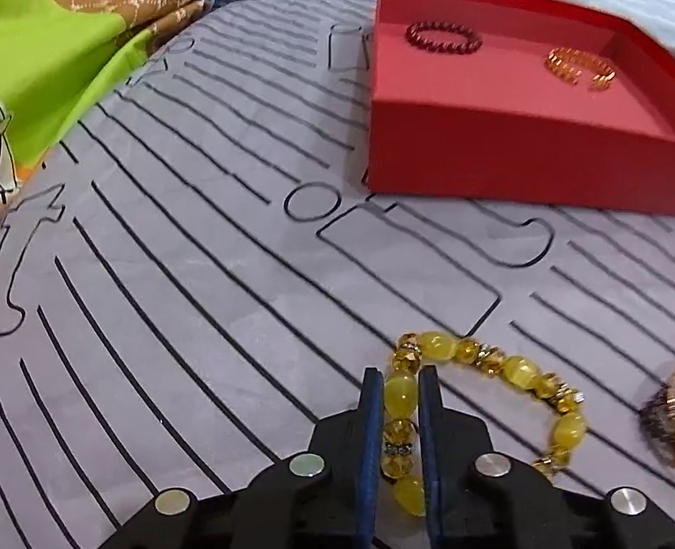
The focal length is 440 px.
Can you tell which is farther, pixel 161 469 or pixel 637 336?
pixel 637 336

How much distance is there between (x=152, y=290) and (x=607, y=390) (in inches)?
7.07

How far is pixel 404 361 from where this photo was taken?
0.145 metres

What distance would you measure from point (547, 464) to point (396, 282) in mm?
88

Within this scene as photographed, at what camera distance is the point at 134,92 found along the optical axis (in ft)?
0.889

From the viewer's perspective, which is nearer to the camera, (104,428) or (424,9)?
(104,428)

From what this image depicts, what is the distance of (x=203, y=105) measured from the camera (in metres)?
0.252

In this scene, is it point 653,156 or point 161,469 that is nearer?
point 161,469

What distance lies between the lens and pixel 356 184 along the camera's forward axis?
0.204m

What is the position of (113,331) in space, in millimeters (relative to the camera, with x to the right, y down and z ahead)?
(-88, 22, 155)

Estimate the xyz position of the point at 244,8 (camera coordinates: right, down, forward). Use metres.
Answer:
(-0.101, -0.261, 0.375)

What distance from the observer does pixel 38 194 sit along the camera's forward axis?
20.4 centimetres

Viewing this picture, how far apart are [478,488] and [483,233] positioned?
0.134 m

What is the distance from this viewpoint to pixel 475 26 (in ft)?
1.089

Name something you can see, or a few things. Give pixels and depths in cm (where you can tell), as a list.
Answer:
- yellow bead bracelet (514, 374)
- striped grey cloth (184, 316): 16.0 cm
- red tray (543, 151): 16.8 cm
- gold bangle (579, 63)
- dark red bead bracelet (444, 36)

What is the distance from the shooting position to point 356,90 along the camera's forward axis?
0.862 ft

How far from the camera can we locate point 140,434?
13.1cm

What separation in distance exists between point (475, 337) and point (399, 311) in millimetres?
30
